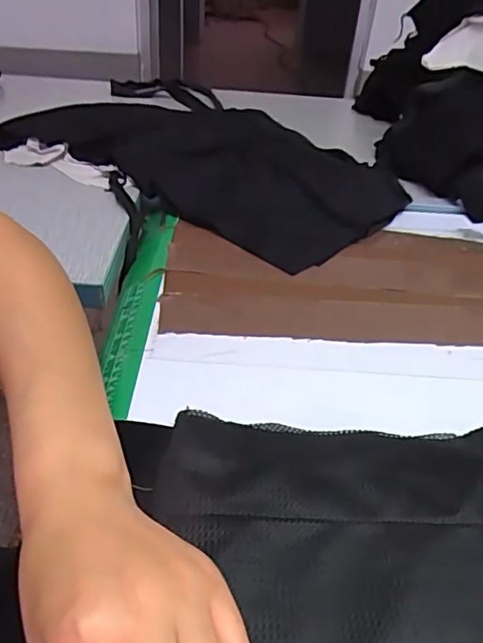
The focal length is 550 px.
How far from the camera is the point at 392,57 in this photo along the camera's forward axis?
0.803 m

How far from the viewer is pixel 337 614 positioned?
0.847 feet

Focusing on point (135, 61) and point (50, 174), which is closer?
point (50, 174)

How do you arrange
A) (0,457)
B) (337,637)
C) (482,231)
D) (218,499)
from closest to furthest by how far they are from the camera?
(337,637), (218,499), (482,231), (0,457)

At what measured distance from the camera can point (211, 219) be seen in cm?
54.6

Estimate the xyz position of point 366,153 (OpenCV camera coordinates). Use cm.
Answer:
(16.2, -21.9, 72.4)

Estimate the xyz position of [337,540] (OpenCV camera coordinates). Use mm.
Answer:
(50, 115, 286)

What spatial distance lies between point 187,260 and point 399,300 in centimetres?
19.0

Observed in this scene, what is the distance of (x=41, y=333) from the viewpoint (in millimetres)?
321

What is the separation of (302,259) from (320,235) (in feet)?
0.134

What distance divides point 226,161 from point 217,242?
14.3cm

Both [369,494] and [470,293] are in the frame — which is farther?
[470,293]

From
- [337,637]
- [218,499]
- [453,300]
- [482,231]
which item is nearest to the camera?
[337,637]

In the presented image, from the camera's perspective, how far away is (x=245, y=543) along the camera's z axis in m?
0.279

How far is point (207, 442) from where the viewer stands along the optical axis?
1.058 ft

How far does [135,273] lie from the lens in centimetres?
49.8

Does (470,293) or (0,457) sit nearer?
(470,293)

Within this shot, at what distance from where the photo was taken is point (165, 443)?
32.5 cm

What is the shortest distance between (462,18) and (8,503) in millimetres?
1104

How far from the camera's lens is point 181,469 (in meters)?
0.307

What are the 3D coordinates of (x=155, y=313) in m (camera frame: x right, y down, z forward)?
(-0.068, -0.006, 0.432)

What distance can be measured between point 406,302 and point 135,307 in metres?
0.227

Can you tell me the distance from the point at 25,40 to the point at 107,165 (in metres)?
1.843
